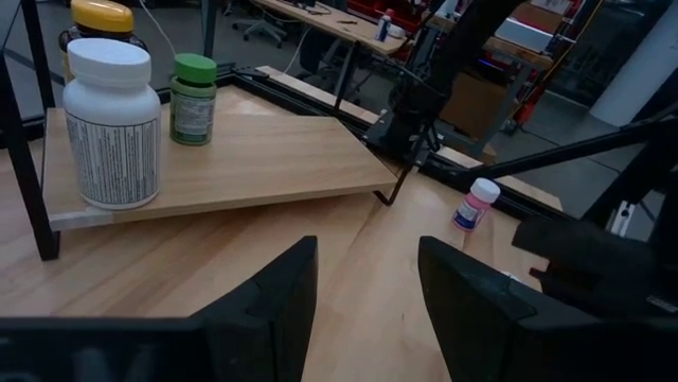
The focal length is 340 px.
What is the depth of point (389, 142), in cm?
63.1
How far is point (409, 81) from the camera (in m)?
0.552
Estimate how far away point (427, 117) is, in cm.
59.3
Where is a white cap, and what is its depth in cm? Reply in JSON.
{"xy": [109, 63], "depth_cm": 23.4}
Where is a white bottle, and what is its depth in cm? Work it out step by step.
Position in the image: (111, 102)
Edge pixels: (109, 39), (115, 209)
Span in the image = √((115 - 109)² + (209 - 39)²) = 170 px
True span ≈ 13.6 cm
Distance from the camera = focal length × true span / span in the image = 340 × 13.6 / 170 = 27.2 cm
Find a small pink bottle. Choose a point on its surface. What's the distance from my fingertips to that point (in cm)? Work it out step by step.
Where the fingertips would meet: at (373, 254), depth ≈ 11.0 cm
Small pink bottle: at (483, 194), depth ≈ 49.5 cm
Forward = object depth - fingertip depth = 49.5 - 11.0 = 38.5 cm
Right of the fingertips ≈ 19.6 cm
Down from the fingertips ≈ -1.8 cm
Distance = √(forward² + right² + down²) = √(38.5² + 19.6² + (-1.8)²) = 43.2 cm
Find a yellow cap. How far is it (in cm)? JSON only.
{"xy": [102, 15], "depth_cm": 29.5}
